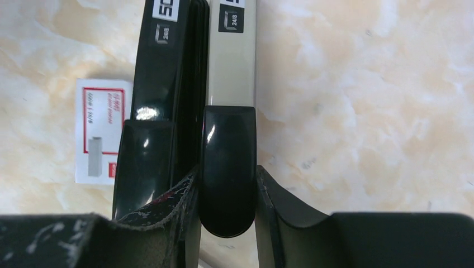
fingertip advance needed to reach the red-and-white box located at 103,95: 3.8 cm.
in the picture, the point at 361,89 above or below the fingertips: Above.
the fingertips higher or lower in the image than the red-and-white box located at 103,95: Lower.
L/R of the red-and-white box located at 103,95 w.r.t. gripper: Left.
